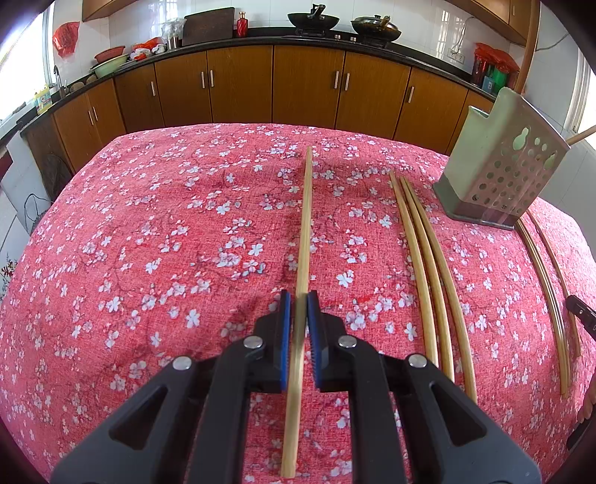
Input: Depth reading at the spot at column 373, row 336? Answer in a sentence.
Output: Along the camera's viewing axis, the spot at column 373, row 336 is 11.5 cm out.
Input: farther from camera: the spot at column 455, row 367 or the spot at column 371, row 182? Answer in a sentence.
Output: In terms of distance to the camera, between the spot at column 455, row 367 and the spot at column 371, row 182 the larger belongs to the spot at column 371, row 182.
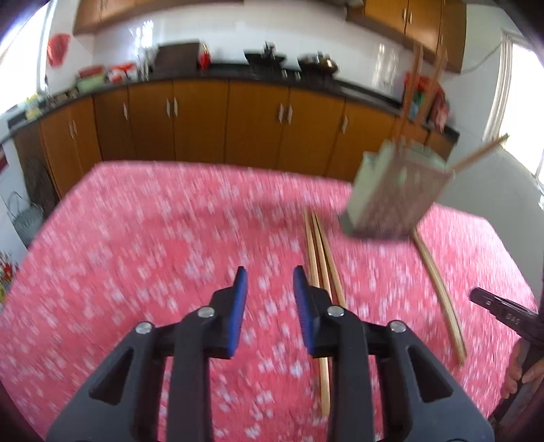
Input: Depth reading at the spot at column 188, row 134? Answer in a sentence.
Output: Along the camera's viewing axis, the spot at column 188, row 134 is 124.8 cm out.
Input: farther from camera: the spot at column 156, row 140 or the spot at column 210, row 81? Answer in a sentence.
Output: In terms of distance to the camera, between the spot at column 156, row 140 and the spot at column 210, row 81 the larger belongs to the spot at column 156, row 140.
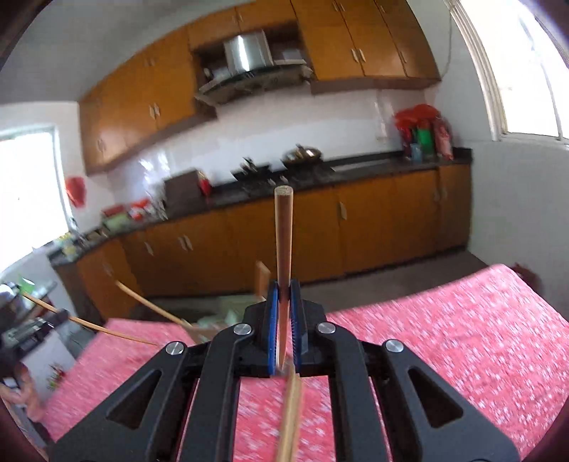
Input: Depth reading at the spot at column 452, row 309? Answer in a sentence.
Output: Along the camera's viewing axis, the spot at column 452, row 309 is 33.5 cm out.
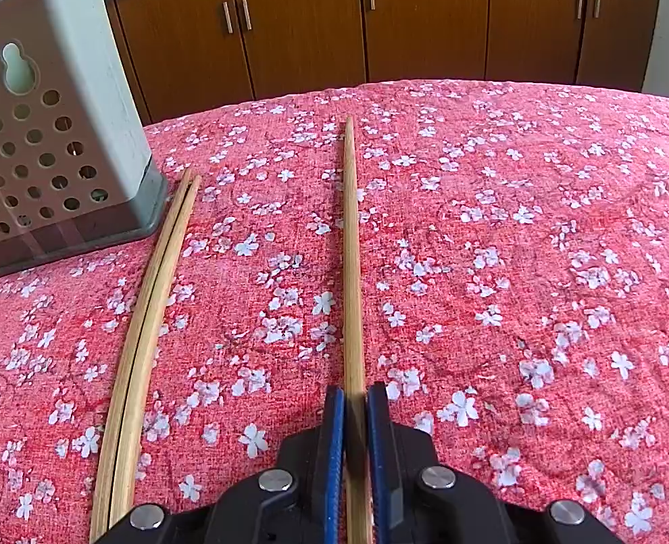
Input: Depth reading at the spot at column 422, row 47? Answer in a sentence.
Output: Along the camera's viewing axis, the spot at column 422, row 47 is 117.2 cm out.
